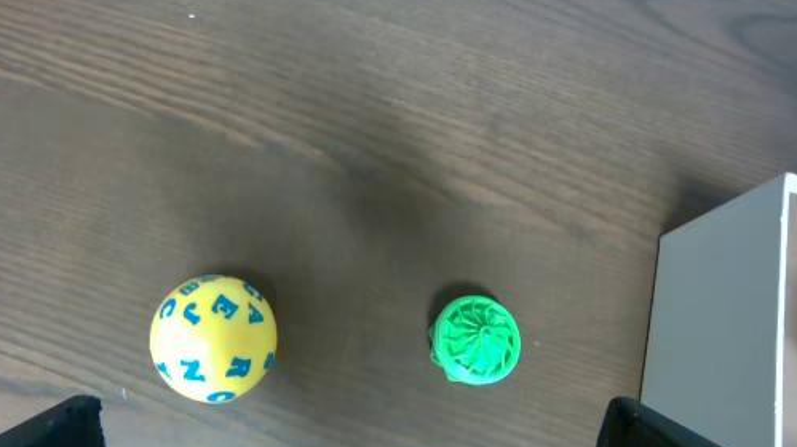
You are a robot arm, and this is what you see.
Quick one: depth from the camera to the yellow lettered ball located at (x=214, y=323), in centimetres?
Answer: 25.1
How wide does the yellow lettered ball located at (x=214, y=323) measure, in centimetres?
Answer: 6.2
